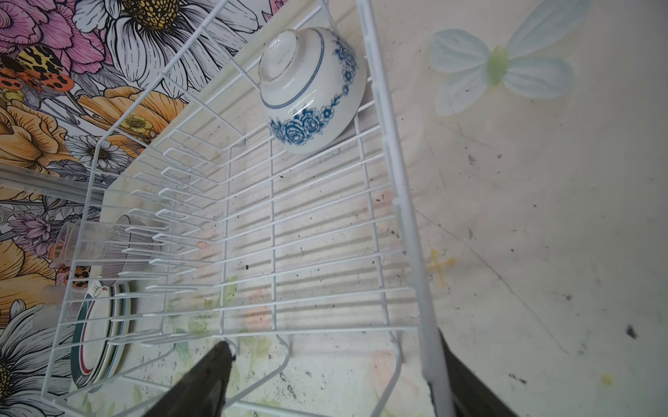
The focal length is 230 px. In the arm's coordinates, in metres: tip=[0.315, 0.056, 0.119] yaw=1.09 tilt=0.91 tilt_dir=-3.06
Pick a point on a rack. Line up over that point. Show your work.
Rack: at (230, 202)
Spot straight below the gripper: (403, 322)
Offset right in the picture: about -0.238 m
Offset up in the picture: about 0.138 m
Picture right, in the arm's axes = (cos(yaw), sin(yaw)) = (cos(1.09), sin(1.09)) = (0.462, 0.887)
Picture up, in the arm's axes = (-sin(yaw), cos(yaw)) = (-0.887, 0.462)
Move = offset right * picture right + offset up * picture up = -0.238 * (0.462, 0.887) + 0.138 * (-0.887, 0.462) = (-0.232, -0.147) m
Target = tip + move = (0.315, 0.056) + (-0.232, -0.147) = (0.083, -0.091) m
Distance to move = sqrt((-0.232)^2 + (-0.147)^2) = 0.275 m
Lined up before moving (within 0.02 m)? 0.275 >= 0.02, so no
